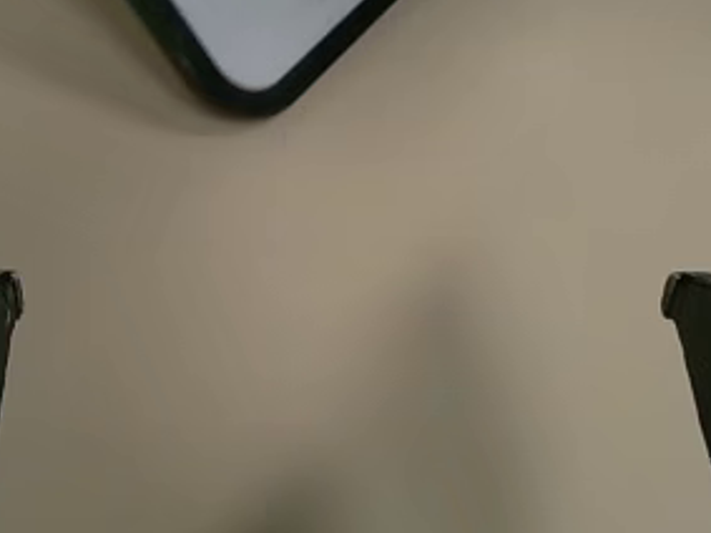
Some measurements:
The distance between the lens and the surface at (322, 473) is 5.2 in.
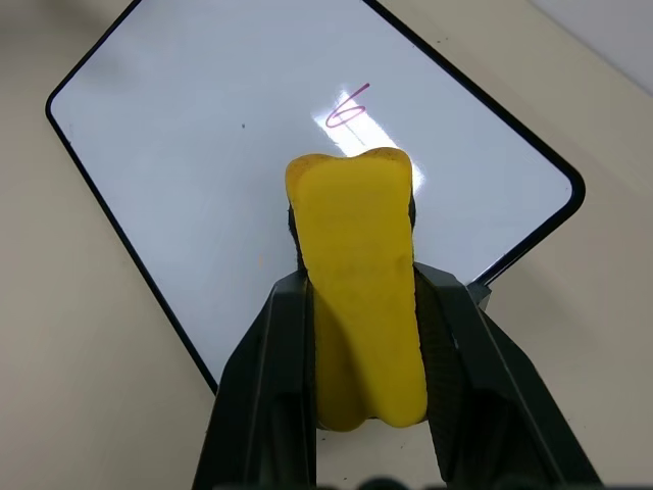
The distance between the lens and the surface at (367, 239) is 3.5 in.
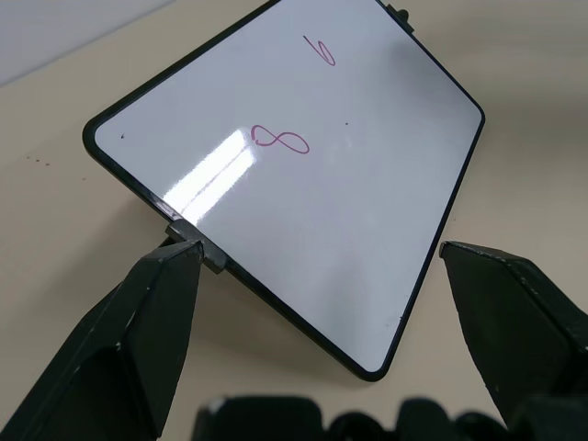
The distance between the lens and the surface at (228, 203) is 7.3 in.
